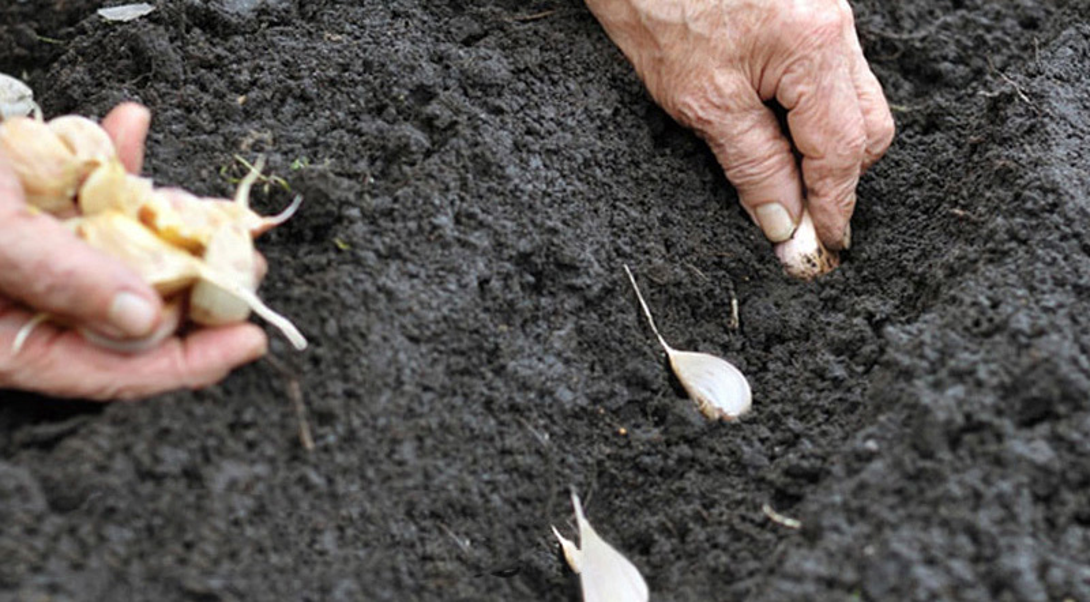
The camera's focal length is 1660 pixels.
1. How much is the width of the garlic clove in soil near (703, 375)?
1.5 cm
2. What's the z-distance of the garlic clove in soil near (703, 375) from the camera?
52.6 cm
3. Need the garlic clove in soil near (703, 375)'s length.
6.0 cm
